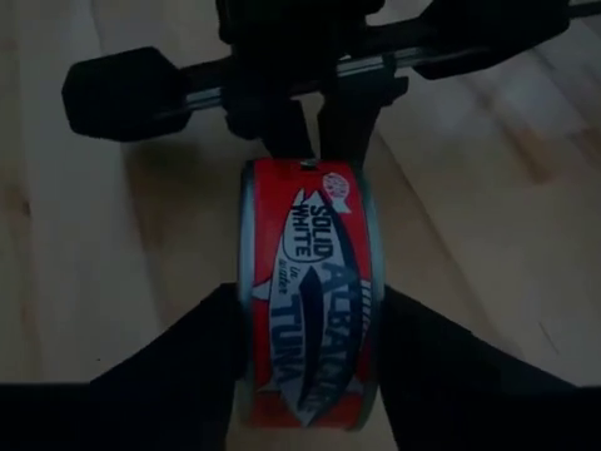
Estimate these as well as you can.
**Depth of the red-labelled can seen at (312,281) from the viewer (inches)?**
~3.5in.

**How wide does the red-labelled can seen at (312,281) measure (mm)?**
~32mm.

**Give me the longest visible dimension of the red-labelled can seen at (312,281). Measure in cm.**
~6.5cm.

